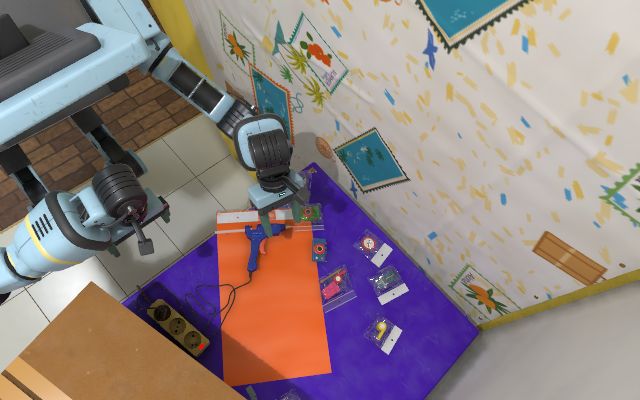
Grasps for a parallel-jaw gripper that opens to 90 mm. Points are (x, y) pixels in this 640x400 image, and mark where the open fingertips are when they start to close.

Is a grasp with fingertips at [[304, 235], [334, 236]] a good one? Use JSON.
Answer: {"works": false, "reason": "slips"}

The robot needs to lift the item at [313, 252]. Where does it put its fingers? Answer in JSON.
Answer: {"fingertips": [[307, 248], [330, 250]]}

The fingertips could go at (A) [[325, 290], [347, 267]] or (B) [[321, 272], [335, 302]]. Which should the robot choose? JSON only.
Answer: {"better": "B", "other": "finger_hits_object"}

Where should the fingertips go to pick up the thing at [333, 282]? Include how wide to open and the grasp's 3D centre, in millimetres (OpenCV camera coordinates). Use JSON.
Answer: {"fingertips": [[320, 271], [339, 301]], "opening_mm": 86, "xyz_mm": [25, 216, 1122]}

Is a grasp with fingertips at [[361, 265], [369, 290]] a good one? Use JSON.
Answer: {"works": false, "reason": "misses"}

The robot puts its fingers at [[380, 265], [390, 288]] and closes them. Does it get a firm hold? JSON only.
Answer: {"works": true}

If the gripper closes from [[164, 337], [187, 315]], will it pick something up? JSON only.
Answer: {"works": true}

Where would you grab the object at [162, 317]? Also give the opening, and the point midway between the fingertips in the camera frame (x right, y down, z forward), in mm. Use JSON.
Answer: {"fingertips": [[167, 339], [189, 316]], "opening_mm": 66, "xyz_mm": [-318, 289, 1016]}

